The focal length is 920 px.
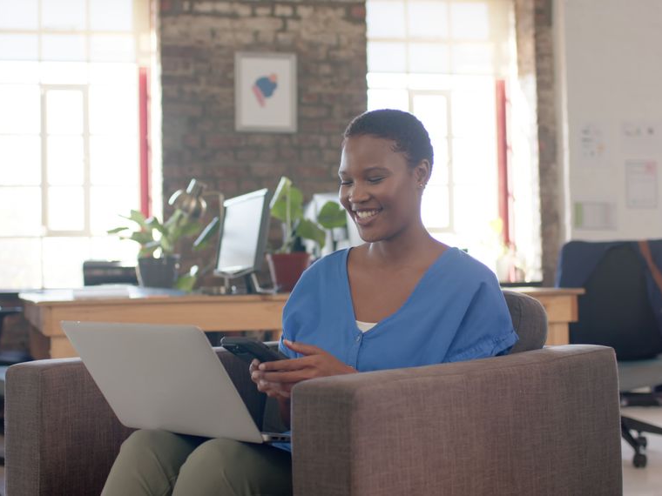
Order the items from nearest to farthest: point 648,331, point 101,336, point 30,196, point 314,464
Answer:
1. point 314,464
2. point 101,336
3. point 648,331
4. point 30,196

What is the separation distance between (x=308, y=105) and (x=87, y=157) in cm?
135

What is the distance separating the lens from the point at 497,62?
5962 mm

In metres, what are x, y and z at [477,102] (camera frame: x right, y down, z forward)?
(0.95, -0.94, 5.98)

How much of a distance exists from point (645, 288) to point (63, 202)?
3.24m

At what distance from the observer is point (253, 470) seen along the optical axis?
1534mm

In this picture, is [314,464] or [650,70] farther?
[650,70]

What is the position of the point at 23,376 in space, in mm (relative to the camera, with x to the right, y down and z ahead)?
(-600, 251, 1765)

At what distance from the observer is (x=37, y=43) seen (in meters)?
5.28

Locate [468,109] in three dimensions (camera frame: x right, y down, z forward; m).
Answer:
(0.88, -0.89, 5.96)

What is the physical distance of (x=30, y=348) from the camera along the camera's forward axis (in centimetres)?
510

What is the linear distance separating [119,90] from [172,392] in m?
4.16

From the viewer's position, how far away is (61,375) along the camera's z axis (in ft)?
5.84

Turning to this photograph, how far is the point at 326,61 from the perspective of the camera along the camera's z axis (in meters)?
5.48

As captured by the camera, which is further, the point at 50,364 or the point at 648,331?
the point at 648,331

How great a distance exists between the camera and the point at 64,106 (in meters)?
5.35

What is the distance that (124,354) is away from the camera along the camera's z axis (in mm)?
1582

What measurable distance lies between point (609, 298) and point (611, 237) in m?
1.81

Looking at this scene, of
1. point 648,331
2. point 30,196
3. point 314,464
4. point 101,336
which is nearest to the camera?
point 314,464

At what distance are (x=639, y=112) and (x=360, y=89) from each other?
1777 mm

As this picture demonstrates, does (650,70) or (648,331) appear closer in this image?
(648,331)

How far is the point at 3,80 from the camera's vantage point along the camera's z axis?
17.3 ft

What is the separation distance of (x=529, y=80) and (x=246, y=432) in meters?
4.69
